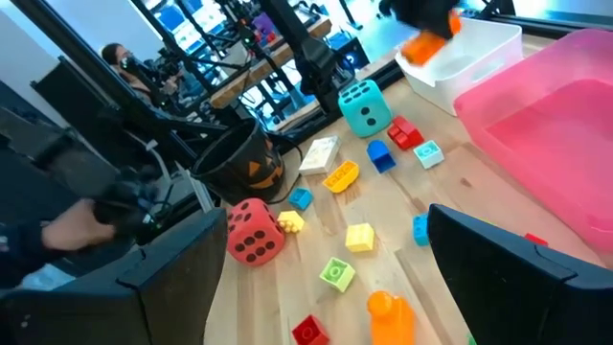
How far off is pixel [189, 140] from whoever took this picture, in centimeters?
74.3
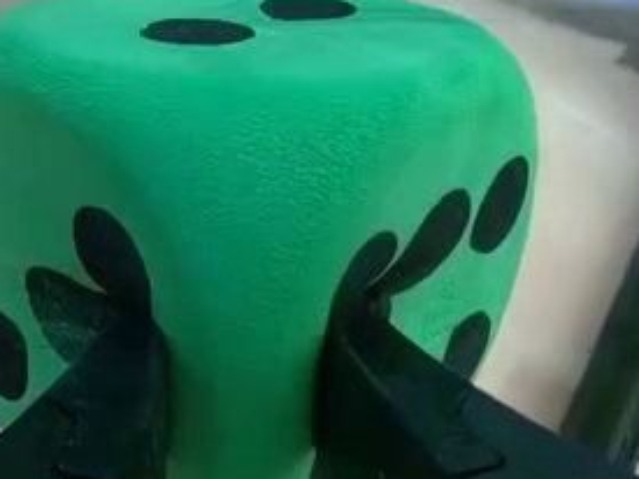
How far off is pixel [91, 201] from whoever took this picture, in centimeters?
8.9
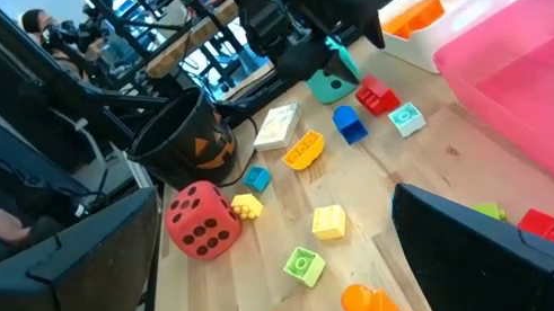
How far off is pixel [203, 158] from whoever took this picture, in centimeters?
59.8
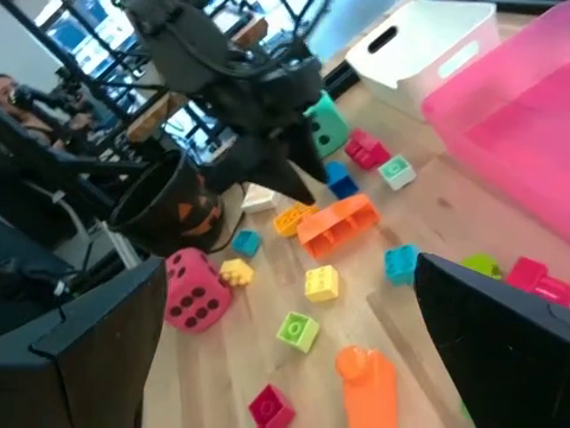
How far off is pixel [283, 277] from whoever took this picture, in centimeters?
49.7
